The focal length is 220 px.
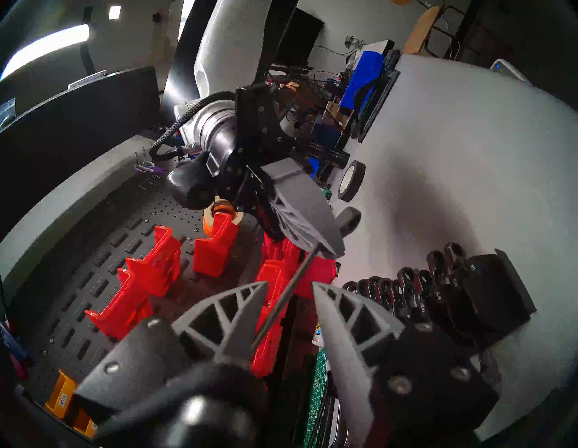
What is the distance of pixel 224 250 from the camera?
0.518 metres

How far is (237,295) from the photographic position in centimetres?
9.4

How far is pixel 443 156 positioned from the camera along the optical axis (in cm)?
25.3

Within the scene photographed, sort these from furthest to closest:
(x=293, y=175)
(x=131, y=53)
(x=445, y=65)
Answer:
(x=131, y=53)
(x=445, y=65)
(x=293, y=175)

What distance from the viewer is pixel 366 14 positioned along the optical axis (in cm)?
166.8

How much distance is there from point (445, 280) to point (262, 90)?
212 mm

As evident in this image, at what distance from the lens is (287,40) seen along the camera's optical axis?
1.728 m

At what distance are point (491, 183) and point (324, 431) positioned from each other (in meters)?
0.348

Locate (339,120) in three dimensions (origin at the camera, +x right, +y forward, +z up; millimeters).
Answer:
(262, 1089, 534)

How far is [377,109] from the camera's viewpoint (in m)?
0.606

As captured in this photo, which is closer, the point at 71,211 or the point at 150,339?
the point at 150,339

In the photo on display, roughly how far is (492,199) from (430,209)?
0.084 meters

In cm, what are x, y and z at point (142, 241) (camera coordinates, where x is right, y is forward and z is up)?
(-42.3, 60.2, -4.8)

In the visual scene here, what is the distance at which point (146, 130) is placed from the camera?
0.986 m

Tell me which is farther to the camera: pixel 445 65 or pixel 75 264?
pixel 75 264

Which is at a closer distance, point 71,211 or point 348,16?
point 71,211

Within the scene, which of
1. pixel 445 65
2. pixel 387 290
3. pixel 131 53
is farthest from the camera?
pixel 131 53

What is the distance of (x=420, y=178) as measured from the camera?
291mm

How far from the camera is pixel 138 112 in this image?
839 millimetres

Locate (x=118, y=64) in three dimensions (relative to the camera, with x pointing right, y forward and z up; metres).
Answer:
(-0.899, 0.920, 0.847)

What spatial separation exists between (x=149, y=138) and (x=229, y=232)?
2.788 feet

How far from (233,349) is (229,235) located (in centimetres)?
48.2
